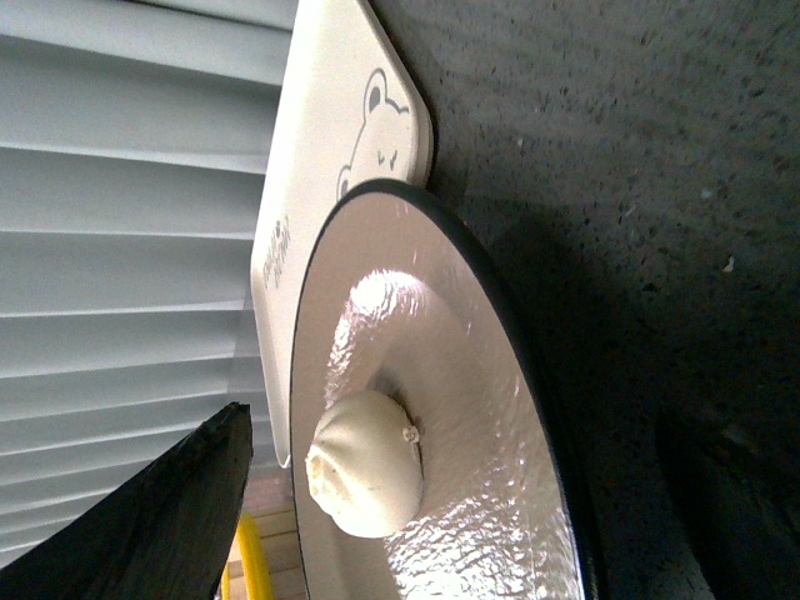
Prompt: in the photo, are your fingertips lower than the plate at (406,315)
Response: Yes.

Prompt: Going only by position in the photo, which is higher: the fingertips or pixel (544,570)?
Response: The fingertips are higher in the photo.

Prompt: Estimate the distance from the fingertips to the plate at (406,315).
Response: 94 millimetres from the fingertips.

